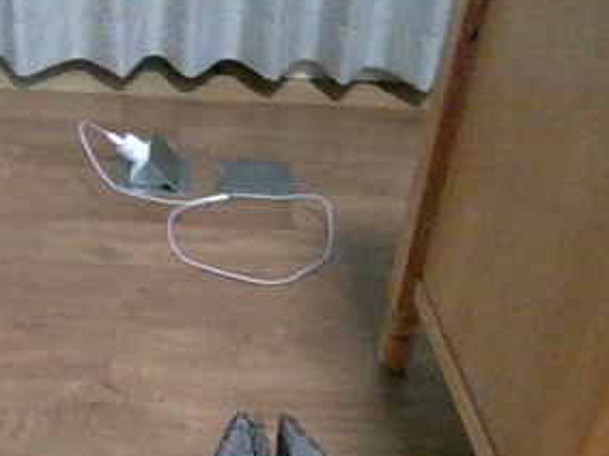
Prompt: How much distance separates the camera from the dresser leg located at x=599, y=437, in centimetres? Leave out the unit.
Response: 52.6

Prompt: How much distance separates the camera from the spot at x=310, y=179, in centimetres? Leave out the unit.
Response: 142.9

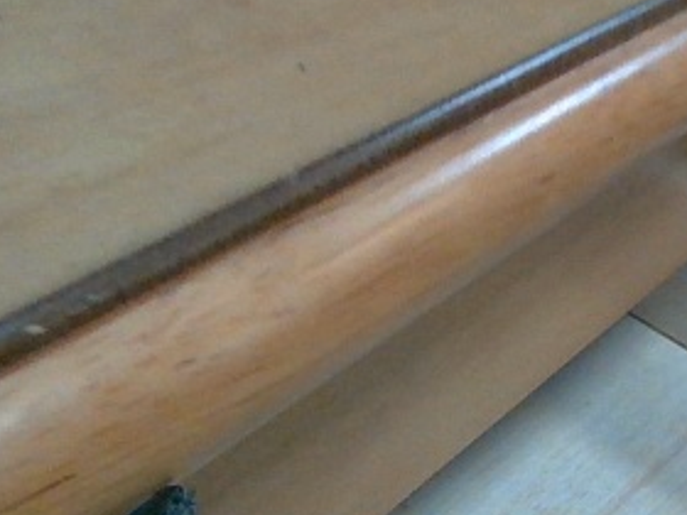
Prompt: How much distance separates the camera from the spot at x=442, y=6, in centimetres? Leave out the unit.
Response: 15.7

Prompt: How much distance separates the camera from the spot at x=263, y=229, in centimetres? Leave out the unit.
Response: 11.6

